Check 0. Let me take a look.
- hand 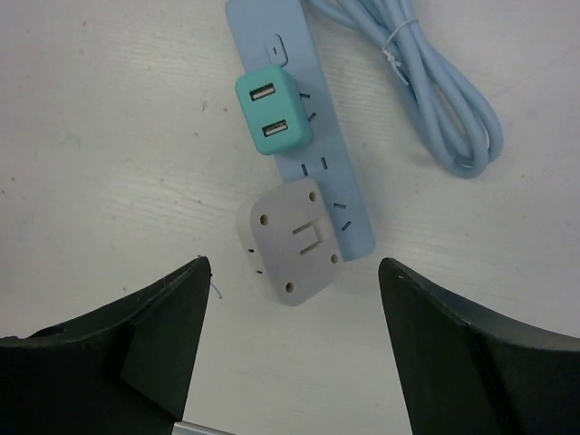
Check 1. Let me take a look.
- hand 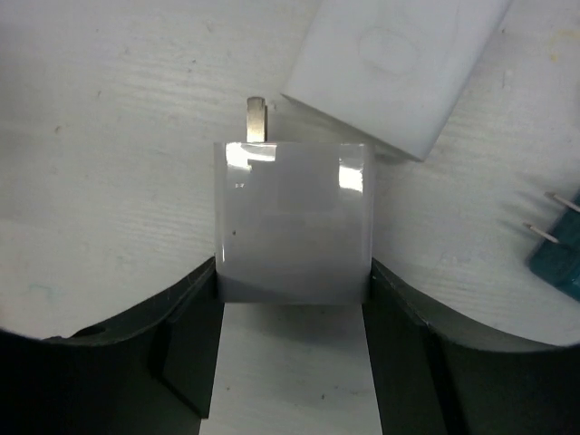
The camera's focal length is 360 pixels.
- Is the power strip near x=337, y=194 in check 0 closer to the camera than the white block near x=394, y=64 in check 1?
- No
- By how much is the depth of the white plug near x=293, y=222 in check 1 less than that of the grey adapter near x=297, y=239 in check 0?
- 7.9 cm
